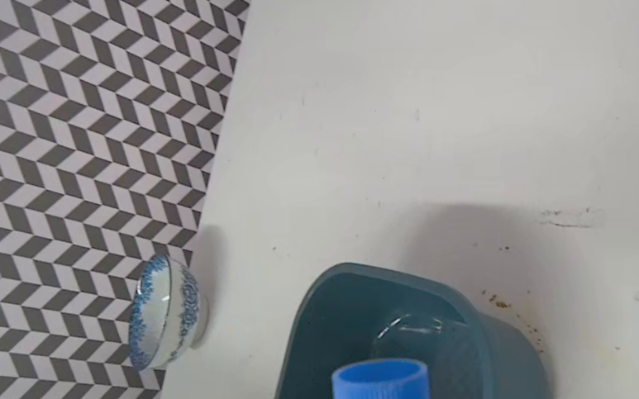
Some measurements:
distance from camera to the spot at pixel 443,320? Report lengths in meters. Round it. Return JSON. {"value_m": 0.32}
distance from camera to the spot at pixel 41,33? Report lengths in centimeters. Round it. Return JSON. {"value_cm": 63}
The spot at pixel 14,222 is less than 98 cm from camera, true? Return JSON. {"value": true}
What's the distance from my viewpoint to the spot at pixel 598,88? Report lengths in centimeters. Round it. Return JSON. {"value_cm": 29}
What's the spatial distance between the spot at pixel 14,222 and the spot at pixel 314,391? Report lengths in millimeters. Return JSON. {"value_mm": 432}
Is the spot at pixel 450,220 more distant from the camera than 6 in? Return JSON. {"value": true}
